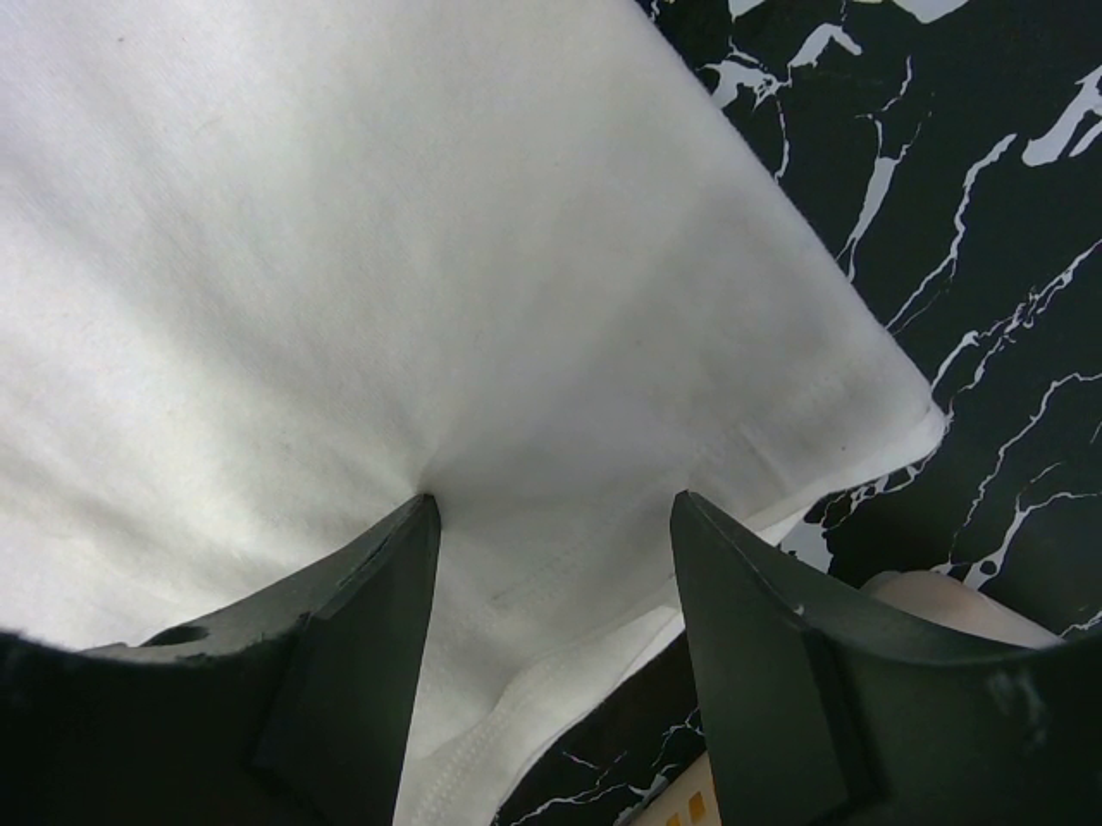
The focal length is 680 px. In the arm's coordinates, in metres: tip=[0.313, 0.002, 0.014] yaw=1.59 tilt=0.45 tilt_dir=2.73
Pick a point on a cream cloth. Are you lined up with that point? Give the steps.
Cream cloth: at (346, 257)
Where the gripper would land: (548, 504)
Gap right in the picture ≈ -0.036 m
Gap up in the picture ≈ 0.057 m
Picture right, in the arm's axes = (cos(yaw), sin(yaw)) = (cos(1.59), sin(1.59)) = (-0.019, 1.000)
Picture up, in the arm's axes = (-sin(yaw), cos(yaw)) = (-1.000, -0.019)
Move = gap right × picture right + gap up × picture up = -0.036 × (-0.019, 1.000) + 0.057 × (-1.000, -0.019) = (-0.056, -0.037) m
Target = tip + move = (0.313, 0.002) + (-0.056, -0.037) = (0.257, -0.035) m
Distance to move = √((-0.056)² + (-0.037)²) = 0.067 m
Lined up (within 0.02 m)? 0.067 ≥ 0.02, so no
